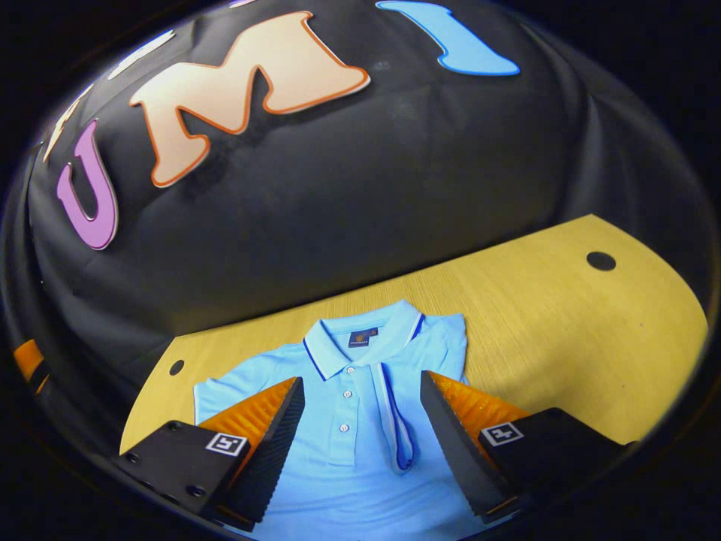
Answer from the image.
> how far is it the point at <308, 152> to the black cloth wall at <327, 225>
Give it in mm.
121
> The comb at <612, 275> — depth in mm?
no comb in this image
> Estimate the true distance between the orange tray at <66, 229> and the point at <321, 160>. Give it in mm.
not in the image
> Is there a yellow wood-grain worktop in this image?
yes
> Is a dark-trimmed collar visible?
yes
